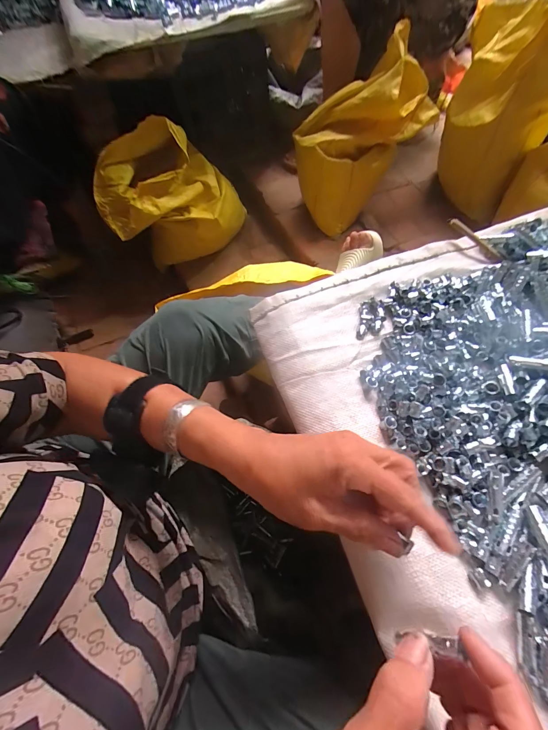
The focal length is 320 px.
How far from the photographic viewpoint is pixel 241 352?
0.52 m

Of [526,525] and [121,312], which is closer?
[526,525]

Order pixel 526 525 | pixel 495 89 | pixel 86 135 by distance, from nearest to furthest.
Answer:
pixel 526 525
pixel 495 89
pixel 86 135

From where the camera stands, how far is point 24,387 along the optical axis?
9.96 inches

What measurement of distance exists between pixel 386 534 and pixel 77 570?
0.20 m

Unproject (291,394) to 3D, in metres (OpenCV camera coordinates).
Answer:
(0.017, 0.029, 0.315)

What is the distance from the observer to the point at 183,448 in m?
0.26

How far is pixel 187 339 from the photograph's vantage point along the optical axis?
1.466 feet

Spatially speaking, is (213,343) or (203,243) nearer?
(213,343)

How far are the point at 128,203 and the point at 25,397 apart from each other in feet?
2.52

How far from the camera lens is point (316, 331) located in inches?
13.23

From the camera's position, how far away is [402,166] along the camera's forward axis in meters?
1.11

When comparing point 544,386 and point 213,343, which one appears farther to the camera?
point 213,343

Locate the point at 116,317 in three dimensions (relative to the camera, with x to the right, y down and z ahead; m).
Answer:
(-0.611, -0.184, 1.229)

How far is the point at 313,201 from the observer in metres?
1.03

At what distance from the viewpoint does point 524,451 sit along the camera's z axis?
0.28 m

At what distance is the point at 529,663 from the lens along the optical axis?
0.21 meters

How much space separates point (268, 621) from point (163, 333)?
1.303 feet

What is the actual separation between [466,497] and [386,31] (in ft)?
4.40

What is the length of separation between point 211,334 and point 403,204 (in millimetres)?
1005

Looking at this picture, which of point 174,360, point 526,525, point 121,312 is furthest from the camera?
point 121,312

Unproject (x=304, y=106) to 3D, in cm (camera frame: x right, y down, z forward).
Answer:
(10.3, -86.3, 105.9)

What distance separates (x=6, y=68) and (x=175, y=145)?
423mm
